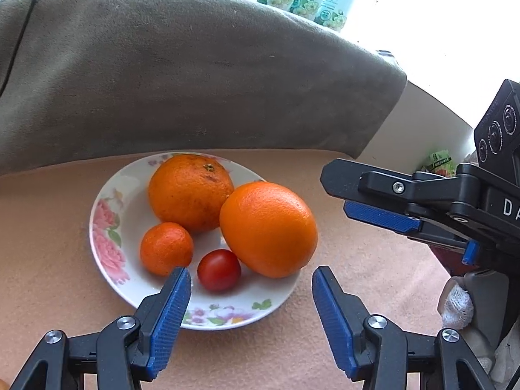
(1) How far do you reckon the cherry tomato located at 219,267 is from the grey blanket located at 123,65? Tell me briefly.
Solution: Best guess: 17.9 centimetres.
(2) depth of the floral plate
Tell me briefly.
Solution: Roughly 20.0 centimetres from the viewpoint.
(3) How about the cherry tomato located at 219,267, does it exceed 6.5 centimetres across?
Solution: No
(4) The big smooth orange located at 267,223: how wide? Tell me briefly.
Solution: The big smooth orange located at 267,223: about 7.4 centimetres.
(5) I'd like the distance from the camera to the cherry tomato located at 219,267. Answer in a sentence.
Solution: The camera is 18.6 centimetres from the cherry tomato located at 219,267.
